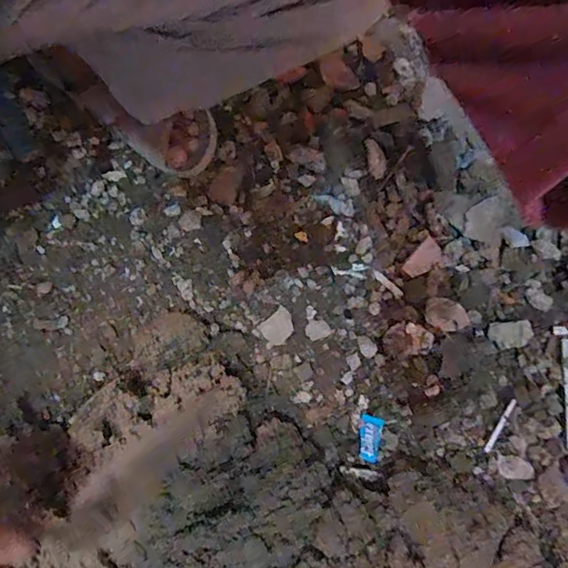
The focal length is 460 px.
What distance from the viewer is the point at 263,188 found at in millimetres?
588

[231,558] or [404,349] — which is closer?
[231,558]

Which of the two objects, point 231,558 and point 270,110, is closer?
point 231,558

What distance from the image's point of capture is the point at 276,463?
456 mm

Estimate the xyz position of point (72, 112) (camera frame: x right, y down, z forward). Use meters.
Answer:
(-0.270, -0.218, 0.601)

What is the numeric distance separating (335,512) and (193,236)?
1.119 feet

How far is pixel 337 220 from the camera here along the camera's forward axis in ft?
1.890

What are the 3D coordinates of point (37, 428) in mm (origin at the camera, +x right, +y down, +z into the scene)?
(-268, 157, 486)

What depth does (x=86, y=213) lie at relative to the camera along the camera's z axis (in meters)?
0.567

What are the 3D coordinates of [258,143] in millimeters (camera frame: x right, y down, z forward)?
(-33, -176, 598)

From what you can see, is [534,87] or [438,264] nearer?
[534,87]

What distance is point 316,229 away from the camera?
1.883 feet

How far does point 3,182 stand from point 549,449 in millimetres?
711

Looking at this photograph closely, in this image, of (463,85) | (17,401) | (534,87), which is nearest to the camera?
(534,87)

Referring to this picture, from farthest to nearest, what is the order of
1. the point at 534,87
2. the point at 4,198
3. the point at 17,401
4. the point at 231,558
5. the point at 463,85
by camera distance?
the point at 4,198 → the point at 17,401 → the point at 231,558 → the point at 463,85 → the point at 534,87

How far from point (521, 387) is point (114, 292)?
1.584 ft

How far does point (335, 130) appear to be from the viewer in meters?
0.611

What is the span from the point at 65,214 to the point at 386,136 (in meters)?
0.412

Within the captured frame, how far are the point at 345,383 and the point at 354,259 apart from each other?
0.484 ft

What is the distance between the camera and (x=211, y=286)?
542mm

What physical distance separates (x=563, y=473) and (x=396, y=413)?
0.197 m

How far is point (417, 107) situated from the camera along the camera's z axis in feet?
2.000

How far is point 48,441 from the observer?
1.580ft
